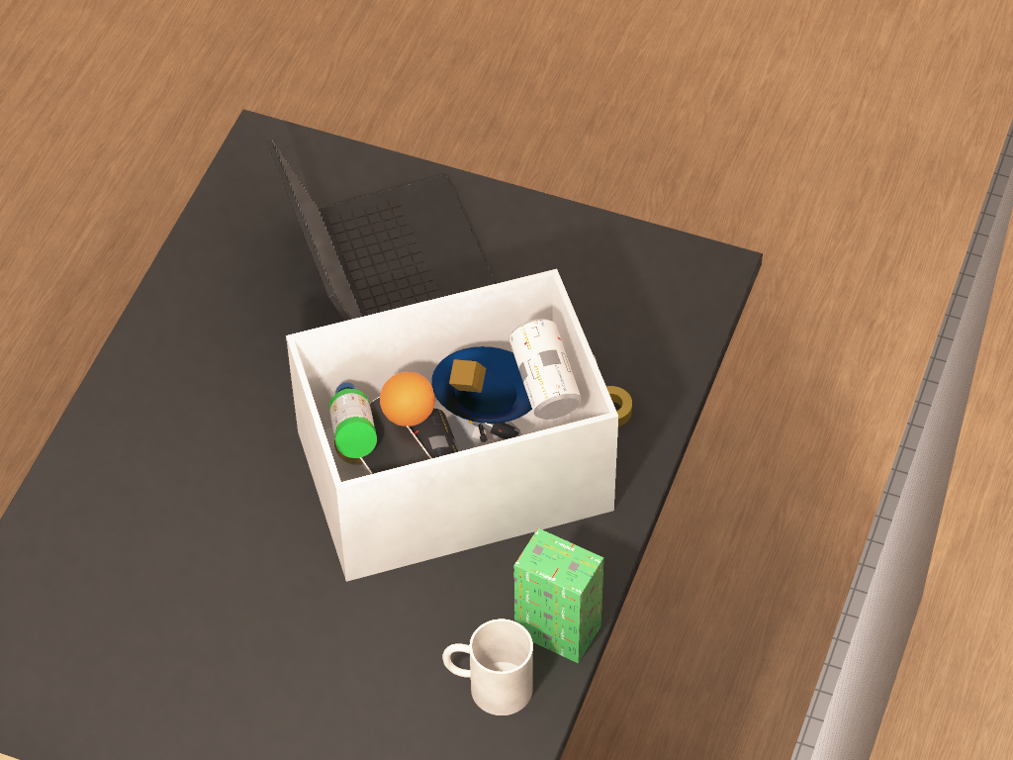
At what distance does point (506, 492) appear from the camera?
3377 mm

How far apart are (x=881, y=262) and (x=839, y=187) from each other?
19.8 cm

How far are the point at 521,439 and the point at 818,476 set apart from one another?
4.263ft

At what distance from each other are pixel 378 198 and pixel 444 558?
0.643 metres

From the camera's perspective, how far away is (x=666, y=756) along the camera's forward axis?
4150mm

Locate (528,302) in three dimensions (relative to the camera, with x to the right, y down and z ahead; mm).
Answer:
(30, -106, 3493)

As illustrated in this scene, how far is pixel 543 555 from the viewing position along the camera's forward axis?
10.664 feet

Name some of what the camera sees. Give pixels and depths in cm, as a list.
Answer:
- bottle (352, 422): 335.3 cm
- plate (497, 389): 344.6 cm

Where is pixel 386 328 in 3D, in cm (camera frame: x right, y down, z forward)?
(-16.2, -7.0, 344.1)

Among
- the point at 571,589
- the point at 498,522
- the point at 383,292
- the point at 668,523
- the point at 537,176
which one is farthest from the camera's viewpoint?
the point at 537,176

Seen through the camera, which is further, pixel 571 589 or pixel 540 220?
pixel 540 220

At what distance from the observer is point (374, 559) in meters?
3.407

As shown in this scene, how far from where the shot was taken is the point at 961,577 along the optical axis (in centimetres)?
435.2

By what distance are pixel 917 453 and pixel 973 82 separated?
2187mm

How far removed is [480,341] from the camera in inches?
138.95

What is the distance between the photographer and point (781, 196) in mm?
4870

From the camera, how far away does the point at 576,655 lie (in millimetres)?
3336

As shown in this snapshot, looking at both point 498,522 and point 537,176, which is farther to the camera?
point 537,176
